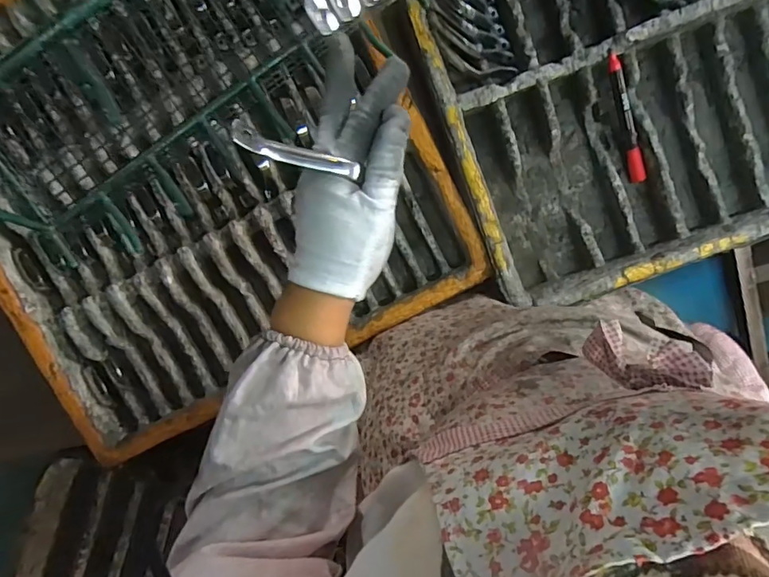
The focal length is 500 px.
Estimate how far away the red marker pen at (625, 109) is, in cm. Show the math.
Edge pixels: (614, 52), (639, 183)
Actual span parallel to the image plane ≈ 16.1 cm
Apparent span = √((639 − 614)² + (183 − 52)²) = 133 px
Distance = focal length × actual span ÷ apparent span = 500 × 16.1 ÷ 133 = 60.5 cm
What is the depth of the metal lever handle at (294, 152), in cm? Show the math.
Edge pixels: (231, 130), (360, 177)
Actual span parallel to the image plane ≈ 8.2 cm
Apparent span = √((360 − 231)² + (177 − 130)²) = 137 px
Distance = focal length × actual span ÷ apparent span = 500 × 8.2 ÷ 137 = 29.9 cm
